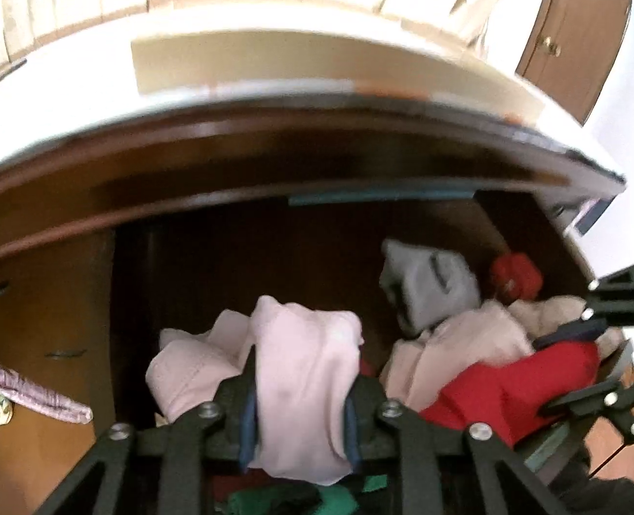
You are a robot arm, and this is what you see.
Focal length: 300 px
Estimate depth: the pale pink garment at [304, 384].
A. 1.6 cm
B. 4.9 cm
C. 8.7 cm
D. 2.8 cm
C

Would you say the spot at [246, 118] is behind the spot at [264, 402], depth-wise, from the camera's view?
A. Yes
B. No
A

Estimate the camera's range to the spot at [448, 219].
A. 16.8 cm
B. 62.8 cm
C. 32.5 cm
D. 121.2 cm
C

